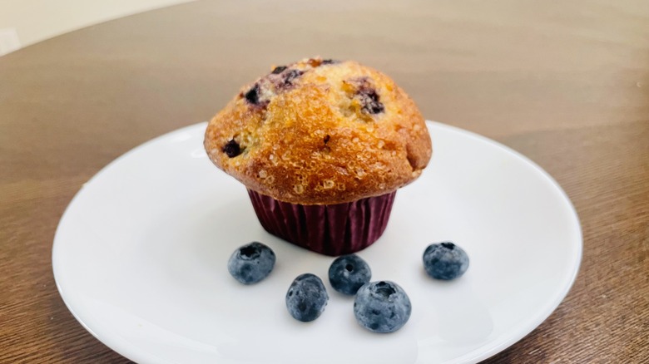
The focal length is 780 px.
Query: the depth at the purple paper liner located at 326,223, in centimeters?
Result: 29.8
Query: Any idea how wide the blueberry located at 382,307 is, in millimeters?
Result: 19
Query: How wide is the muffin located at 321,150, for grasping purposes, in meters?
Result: 0.082
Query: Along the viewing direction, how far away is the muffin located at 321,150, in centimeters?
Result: 27.9
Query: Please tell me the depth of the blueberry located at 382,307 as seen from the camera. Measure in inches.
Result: 9.9
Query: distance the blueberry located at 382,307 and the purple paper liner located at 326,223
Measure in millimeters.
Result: 55
